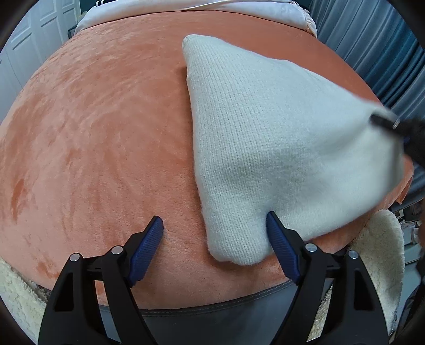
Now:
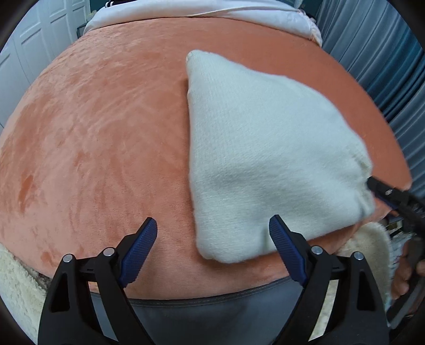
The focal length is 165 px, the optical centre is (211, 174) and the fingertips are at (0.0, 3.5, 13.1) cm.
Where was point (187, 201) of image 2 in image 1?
[194, 197]
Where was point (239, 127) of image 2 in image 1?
[249, 110]
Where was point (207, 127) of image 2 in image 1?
[211, 111]
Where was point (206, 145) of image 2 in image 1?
[212, 132]
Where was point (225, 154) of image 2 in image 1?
[235, 142]
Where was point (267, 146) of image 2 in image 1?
[282, 131]
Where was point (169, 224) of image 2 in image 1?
[176, 224]
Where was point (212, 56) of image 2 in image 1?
[209, 39]
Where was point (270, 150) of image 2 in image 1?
[286, 136]
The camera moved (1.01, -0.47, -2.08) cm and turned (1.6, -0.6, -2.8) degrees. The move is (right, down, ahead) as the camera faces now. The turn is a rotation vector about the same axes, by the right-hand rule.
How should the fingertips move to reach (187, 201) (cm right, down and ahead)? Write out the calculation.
Match in image 1: (194, 197)
Lens distortion: small
Corrected for the turn = (194, 197) rotated by (-1.6, 0.6, 2.8) degrees = (194, 201)
Parallax in x = 194 - 187 = 7 px, too small to triangulate
Estimated depth ≈ 16.4 cm
Right of the camera ≈ -2.5 cm
Down from the camera ≈ 2.8 cm
From the fingertips = (right, down, depth) - fingertips = (-2.5, 2.8, 16.4) - (0.0, 3.5, 13.1) = (-2.5, -0.7, 3.3) cm
Between the fingers? no
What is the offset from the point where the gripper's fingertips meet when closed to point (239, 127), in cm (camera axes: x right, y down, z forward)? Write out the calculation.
Match in image 1: (249, 110)
Lens distortion: too large to triangulate
Estimated depth ≈ 14.7 cm
Right of the camera ≈ 2.6 cm
Down from the camera ≈ -4.3 cm
From the fingertips = (right, down, depth) - fingertips = (2.6, -4.3, 14.7) - (0.0, 3.5, 13.1) = (2.6, -7.8, 1.6) cm
Between the fingers? no
